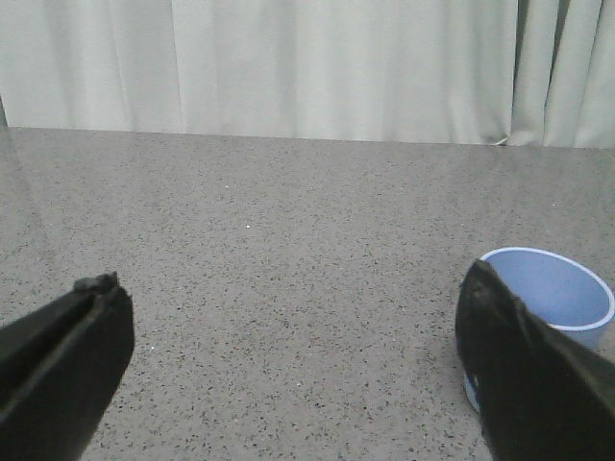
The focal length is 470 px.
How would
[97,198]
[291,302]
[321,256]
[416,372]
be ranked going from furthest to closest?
[97,198] > [321,256] > [291,302] > [416,372]

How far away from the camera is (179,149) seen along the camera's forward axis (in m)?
0.719

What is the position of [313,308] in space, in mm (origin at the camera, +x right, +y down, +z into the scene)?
(5, 89, 419)

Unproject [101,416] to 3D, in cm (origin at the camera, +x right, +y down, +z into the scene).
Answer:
(-3.7, 3.7, 8.5)

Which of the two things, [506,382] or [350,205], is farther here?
[350,205]

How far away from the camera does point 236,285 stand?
17.48 inches

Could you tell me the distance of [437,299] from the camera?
43.5 centimetres

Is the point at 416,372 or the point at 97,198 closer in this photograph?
the point at 416,372

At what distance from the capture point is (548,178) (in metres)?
0.665

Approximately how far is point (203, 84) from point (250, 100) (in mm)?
75

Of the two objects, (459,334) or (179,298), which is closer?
(459,334)

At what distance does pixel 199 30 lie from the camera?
685 millimetres

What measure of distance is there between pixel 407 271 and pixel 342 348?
12.5cm

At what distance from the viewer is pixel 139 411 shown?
1.068ft

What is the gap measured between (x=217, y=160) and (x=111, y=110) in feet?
0.711

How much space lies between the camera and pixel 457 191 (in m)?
0.624

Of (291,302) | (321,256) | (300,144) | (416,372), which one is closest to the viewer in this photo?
(416,372)

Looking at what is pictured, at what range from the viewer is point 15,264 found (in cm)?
46.5

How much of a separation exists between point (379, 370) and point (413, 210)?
0.258 meters

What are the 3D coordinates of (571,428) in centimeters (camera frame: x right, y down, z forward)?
(3.8, 3.2, 6.9)

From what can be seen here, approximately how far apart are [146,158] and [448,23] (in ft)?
1.562

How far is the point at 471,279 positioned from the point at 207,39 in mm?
673

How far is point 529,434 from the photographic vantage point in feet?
0.254
